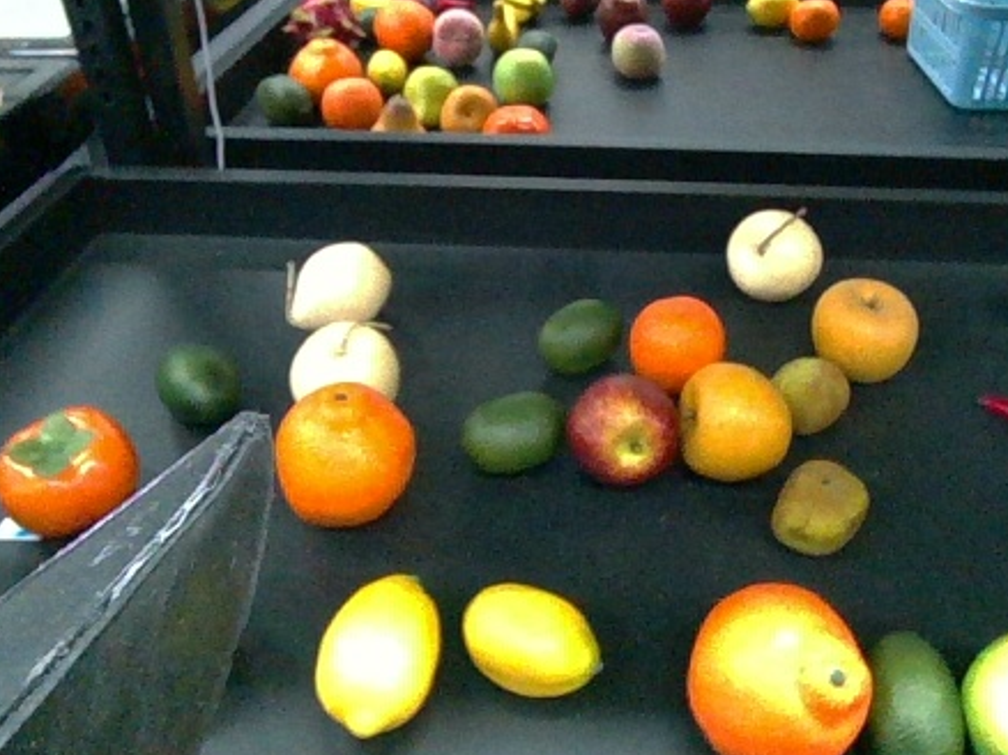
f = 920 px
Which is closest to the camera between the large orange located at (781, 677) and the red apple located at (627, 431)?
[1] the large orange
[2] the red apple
1
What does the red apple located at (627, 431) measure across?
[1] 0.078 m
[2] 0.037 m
1
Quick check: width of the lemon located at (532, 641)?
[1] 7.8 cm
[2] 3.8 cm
1
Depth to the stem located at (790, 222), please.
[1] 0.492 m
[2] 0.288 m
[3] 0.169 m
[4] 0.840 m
4
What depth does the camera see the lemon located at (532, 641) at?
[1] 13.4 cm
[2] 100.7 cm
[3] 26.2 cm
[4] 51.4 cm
4
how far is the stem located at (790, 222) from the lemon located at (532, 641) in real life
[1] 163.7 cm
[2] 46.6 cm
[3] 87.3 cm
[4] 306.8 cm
2
